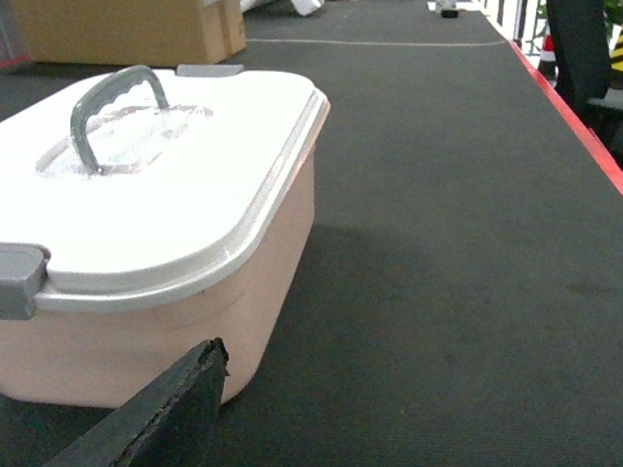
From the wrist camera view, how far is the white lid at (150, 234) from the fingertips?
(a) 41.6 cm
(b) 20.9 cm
(b)
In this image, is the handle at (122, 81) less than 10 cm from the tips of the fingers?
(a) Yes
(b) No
(b)
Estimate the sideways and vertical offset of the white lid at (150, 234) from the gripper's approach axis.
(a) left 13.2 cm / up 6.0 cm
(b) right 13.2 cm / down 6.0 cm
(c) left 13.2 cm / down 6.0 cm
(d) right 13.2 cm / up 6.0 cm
(c)
